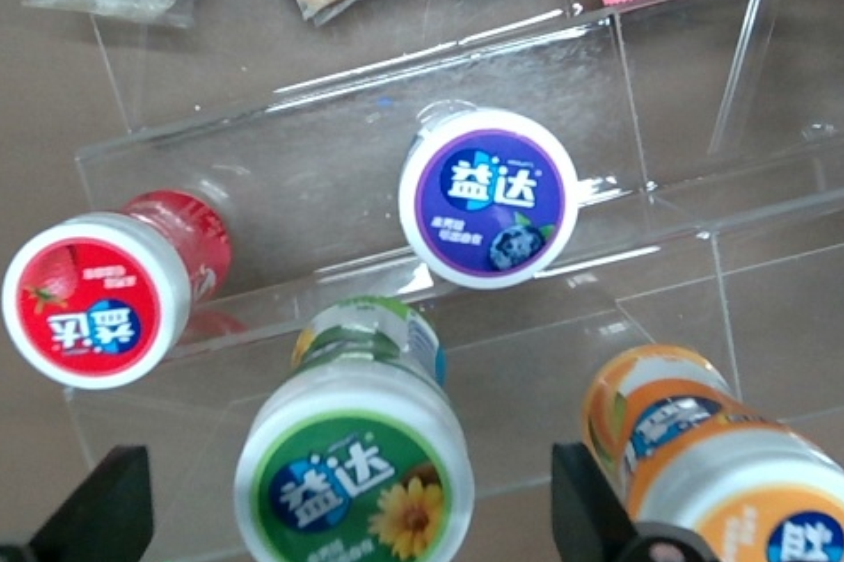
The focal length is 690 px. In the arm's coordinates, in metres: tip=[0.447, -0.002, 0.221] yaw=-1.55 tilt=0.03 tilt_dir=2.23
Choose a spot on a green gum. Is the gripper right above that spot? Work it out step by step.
Green gum: pixel (356, 482)
Where the gripper would land: (357, 451)
Gap right in the picture ~ 0.000 m
Gap up in the picture ~ -0.007 m
Picture right, in the arm's axes = (cos(yaw), sin(yaw)) = (cos(-1.55), sin(-1.55)) = (0.021, -1.000)
Picture up, in the arm's axes = (-sin(yaw), cos(yaw)) = (1.000, 0.021)
Move = gap right * picture right + gap up * picture up = 0.000 * (0.021, -1.000) + (-0.007) * (1.000, 0.021) = (-0.007, 0.000) m
Target = tip + move = (0.447, -0.002) + (-0.007, 0.000) = (0.440, -0.002) m
Length of the move = sqrt((-0.007)**2 + 0.000**2) = 0.007 m
Lined up (within 0.02 m)? 0.007 < 0.02, so yes
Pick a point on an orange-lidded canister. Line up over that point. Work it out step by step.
Orange-lidded canister: pixel (740, 472)
Where the gripper would land: (357, 451)
Gap right in the picture ~ 0.088 m
Gap up in the picture ~ -0.008 m
Picture right, in the arm's axes = (cos(yaw), sin(yaw)) = (cos(-1.55), sin(-1.55)) = (0.021, -1.000)
Picture up, in the arm's axes = (-sin(yaw), cos(yaw)) = (1.000, 0.021)
Move = gap right * picture right + gap up * picture up = 0.088 * (0.021, -1.000) + (-0.008) * (1.000, 0.021) = (-0.006, -0.088) m
Target = tip + move = (0.447, -0.002) + (-0.006, -0.088) = (0.441, -0.090) m
Length of the move = sqrt((-0.006)**2 + (-0.088)**2) = 0.088 m
Lined up to begin with (within 0.02 m)? 0.088 >= 0.02, so no
